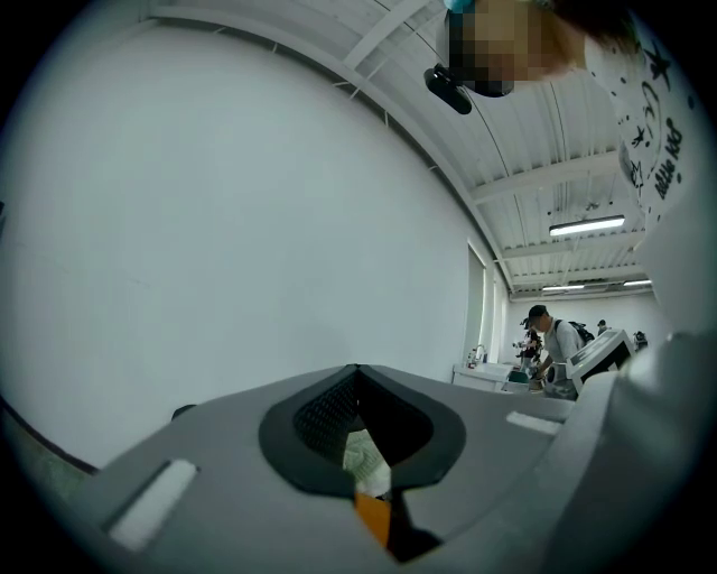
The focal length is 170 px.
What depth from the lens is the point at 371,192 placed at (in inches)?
36.93

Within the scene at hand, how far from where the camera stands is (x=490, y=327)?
2.752 meters

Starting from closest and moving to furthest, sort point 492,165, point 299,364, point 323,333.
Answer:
point 299,364, point 323,333, point 492,165

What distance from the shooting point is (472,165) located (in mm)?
1404

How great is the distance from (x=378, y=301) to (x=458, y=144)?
1742 mm

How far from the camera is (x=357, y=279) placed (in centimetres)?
82.6

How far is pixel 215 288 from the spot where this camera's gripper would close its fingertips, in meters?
0.601

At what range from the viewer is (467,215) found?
6.619 feet

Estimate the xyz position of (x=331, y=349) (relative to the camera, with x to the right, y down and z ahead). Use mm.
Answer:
(-124, 293, 705)

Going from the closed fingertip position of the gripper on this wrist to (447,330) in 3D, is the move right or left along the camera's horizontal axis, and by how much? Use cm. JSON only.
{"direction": "right", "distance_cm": 77.7}

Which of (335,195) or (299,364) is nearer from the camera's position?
(299,364)

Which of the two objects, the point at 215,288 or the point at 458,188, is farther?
the point at 458,188

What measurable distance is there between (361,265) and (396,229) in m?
0.392

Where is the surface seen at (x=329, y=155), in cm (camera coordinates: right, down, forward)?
(-15.9, -69.4, 78.0)

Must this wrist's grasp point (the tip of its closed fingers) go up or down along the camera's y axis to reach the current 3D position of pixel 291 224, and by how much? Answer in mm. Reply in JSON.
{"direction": "up", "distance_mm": 292}

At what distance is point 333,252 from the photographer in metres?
0.755

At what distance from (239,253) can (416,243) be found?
107.0 centimetres

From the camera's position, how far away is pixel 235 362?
0.474 m

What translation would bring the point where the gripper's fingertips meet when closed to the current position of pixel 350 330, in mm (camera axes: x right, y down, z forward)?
(-51, 171, 665)

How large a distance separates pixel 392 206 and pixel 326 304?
768mm

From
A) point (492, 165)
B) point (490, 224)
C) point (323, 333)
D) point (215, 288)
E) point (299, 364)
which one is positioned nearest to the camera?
point (215, 288)

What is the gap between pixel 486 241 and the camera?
8.509 ft

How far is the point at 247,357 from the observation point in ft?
1.643

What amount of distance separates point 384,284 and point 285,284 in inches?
21.03

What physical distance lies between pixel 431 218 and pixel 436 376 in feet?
4.440

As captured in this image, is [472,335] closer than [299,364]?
No

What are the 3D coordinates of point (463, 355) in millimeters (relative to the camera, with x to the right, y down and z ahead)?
(1203, 849, 1676)
